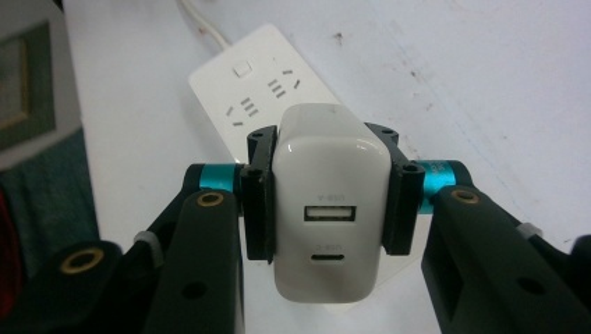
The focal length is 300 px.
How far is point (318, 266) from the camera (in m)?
0.094
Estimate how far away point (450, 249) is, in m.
0.068
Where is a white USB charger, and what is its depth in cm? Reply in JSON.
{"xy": [328, 202], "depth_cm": 8.7}
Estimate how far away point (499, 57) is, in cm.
23.5
